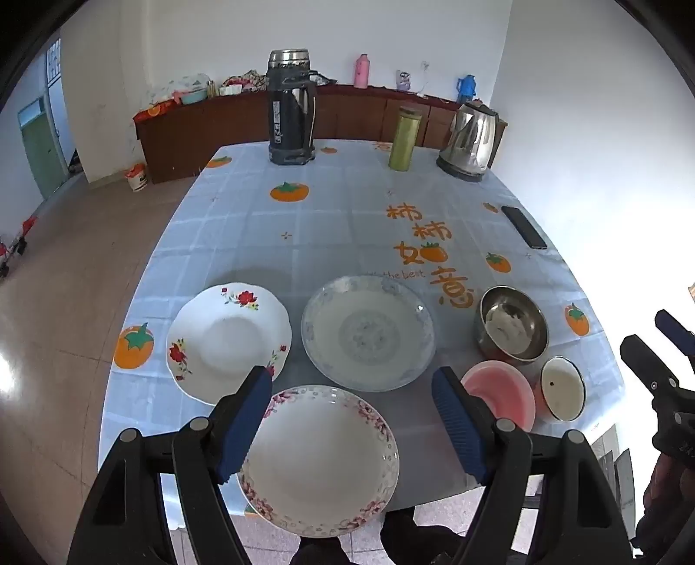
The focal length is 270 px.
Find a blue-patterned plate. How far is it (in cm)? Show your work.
Location: (368, 330)
Edge pixels: (302, 337), (433, 329)
Size in the image = sqrt((433 - 302)^2 + (337 - 329)^2) = 131 px
Physical size ≈ 17.6 cm
Depth = focal length * physical size / size in the image = 270 * 17.6 / 131 = 36.3 cm
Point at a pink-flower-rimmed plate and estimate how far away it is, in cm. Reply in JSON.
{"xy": [235, 326], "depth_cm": 35.5}
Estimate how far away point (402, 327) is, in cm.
37.3
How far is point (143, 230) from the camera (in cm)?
169.1
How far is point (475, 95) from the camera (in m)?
1.952
